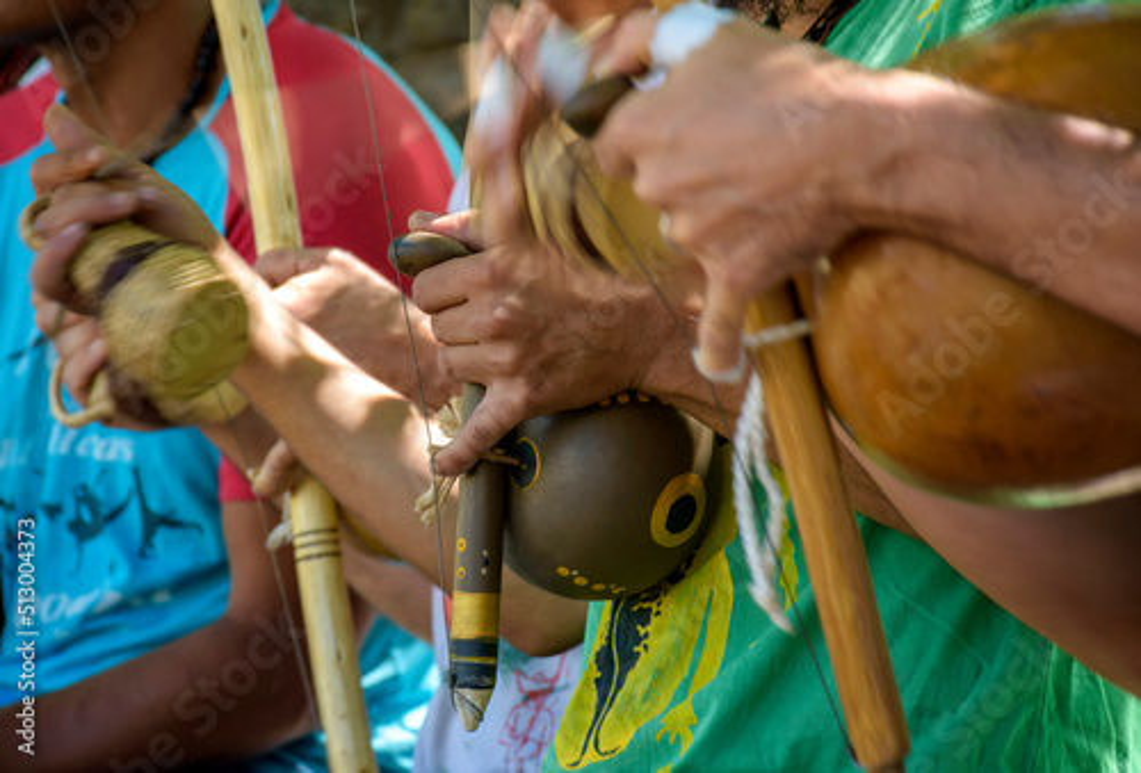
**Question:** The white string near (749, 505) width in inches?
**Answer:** 0.9

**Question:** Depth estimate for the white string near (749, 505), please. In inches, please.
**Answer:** 34.3

